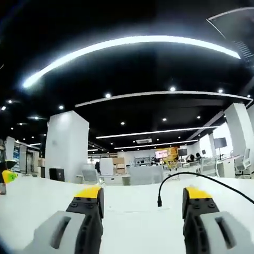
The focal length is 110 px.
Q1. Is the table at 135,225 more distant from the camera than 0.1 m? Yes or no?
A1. Yes

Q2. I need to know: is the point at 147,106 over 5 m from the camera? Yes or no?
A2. No

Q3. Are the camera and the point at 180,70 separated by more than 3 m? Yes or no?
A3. No

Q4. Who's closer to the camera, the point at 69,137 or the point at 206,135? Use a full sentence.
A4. Looking at the point at 69,137 and the point at 206,135, what sits nearer the lens is the point at 69,137.

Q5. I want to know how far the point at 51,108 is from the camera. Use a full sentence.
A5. The z-distance from the camera to the point at 51,108 is 3.22 m.

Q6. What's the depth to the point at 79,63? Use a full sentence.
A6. The distance from the camera to the point at 79,63 is 2.01 m.

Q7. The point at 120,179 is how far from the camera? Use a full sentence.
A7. The distance from the camera to the point at 120,179 is 2.13 m.

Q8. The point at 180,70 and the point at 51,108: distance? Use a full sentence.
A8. From the point at 180,70 to the point at 51,108 it is 4.05 m.

